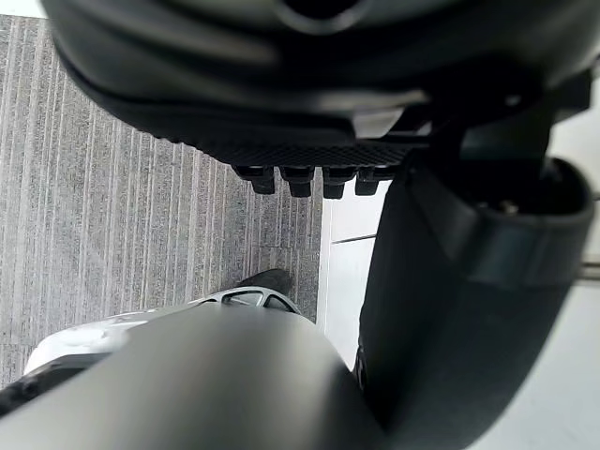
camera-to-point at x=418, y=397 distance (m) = 0.062
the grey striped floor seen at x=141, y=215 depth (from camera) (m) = 0.547
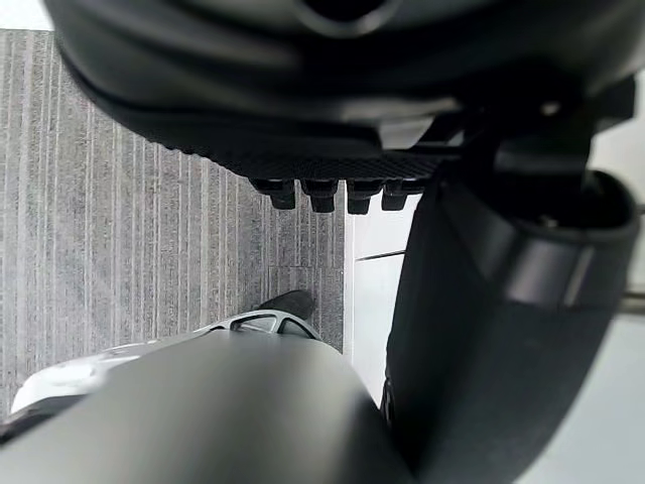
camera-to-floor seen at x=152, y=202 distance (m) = 0.545
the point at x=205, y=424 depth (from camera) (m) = 0.065
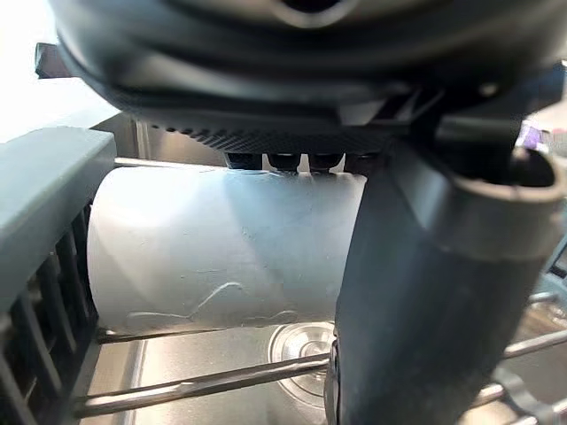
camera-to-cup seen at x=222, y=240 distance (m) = 0.082
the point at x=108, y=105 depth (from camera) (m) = 0.313
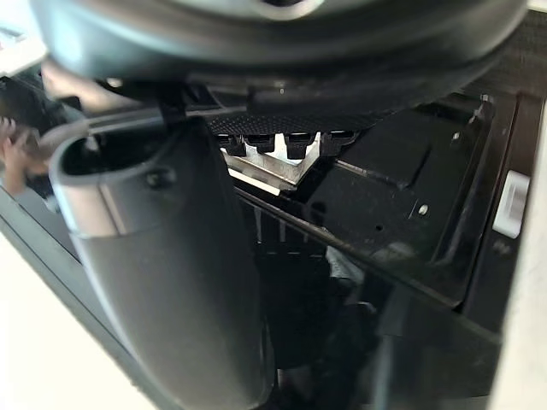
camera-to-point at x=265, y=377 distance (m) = 0.076
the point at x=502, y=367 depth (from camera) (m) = 0.123
